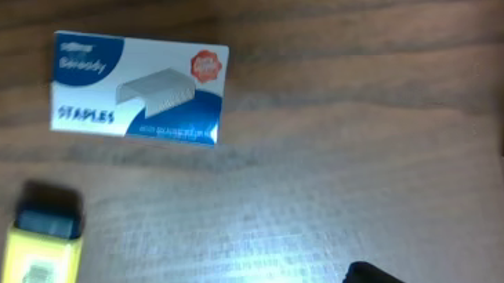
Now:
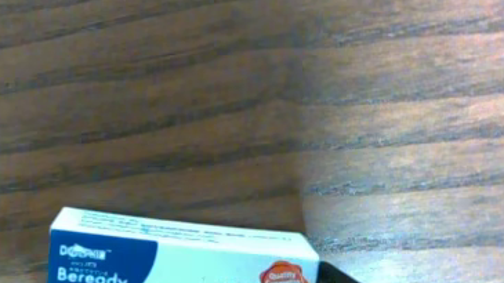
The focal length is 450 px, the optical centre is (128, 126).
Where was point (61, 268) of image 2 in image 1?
[62, 58]
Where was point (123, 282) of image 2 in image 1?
[103, 66]
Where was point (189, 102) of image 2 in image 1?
out of view
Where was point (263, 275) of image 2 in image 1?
[192, 60]
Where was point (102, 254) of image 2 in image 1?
[89, 48]
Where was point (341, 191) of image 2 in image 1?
[251, 19]
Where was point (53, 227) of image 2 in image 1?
[56, 32]
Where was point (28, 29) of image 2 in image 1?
out of view
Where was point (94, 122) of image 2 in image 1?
out of view
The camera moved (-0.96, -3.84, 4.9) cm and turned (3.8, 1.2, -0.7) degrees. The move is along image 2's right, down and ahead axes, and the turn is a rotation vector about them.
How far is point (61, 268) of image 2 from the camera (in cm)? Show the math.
Same point in image 1: (62, 58)
Lens distortion: small
With the camera's turn undone = (62, 58) rotated by (-3.8, -1.2, 0.7) degrees = (54, 87)
Parallax in y = 87 − 268 = -181 px
Pixels from centre = 87 − 126 = -39 px
Depth = (focal length × move down − pixels from centre × move ahead) ÷ parallax = (450 × (-3.84) − (-39) × 4.9) ÷ (-181) = (-1728 − (-191.1)) ÷ (-181) = -1536.9 ÷ (-181) = 8.5 cm
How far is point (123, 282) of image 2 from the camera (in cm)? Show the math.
Same point in image 1: (103, 66)
Lens distortion: small
With the camera's turn undone = (103, 66) rotated by (-3.8, -1.2, 0.7) degrees = (94, 96)
Parallax in y = 96 − 282 = -186 px
Pixels from centre = 96 − 126 = -30 px
Depth = (focal length × move down − pixels from centre × move ahead) ÷ parallax = (450 × (-3.84) − (-30) × 4.9) ÷ (-186) = (-1728 − (-147)) ÷ (-186) = -1581 ÷ (-186) = 8.5 cm
